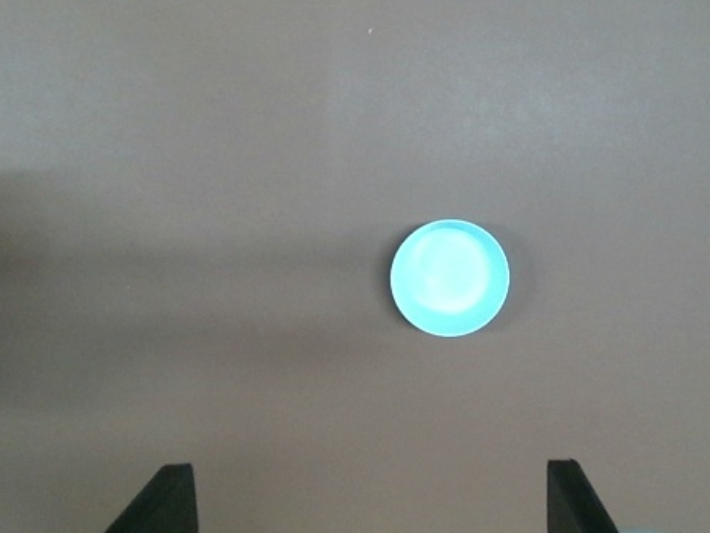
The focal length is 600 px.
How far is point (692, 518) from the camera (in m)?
0.679
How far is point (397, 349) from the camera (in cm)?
65.2
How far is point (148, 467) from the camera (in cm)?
67.3
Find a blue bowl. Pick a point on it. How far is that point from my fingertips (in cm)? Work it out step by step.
Where the fingertips would meet: at (371, 471), depth ≈ 16.4 cm
Blue bowl: at (449, 274), depth ≈ 63.1 cm
Ahead = object depth - fingertip depth = 63.1 - 16.4 = 46.7 cm
Right of the fingertips ≈ 5.1 cm
Down from the fingertips ≈ -3.9 cm
Distance = √(ahead² + right² + down²) = √(46.7² + 5.1² + (-3.9)²) = 47.1 cm
